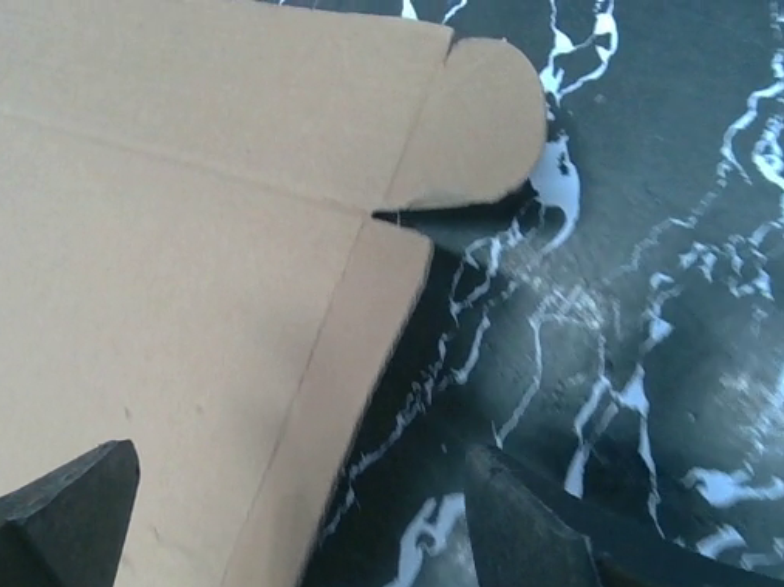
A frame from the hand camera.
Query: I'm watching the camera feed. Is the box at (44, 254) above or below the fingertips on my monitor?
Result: above
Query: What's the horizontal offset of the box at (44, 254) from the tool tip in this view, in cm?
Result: left: 9.4 centimetres
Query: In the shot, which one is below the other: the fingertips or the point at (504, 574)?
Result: the point at (504, 574)
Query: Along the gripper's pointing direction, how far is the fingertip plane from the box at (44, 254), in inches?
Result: 4.2 inches
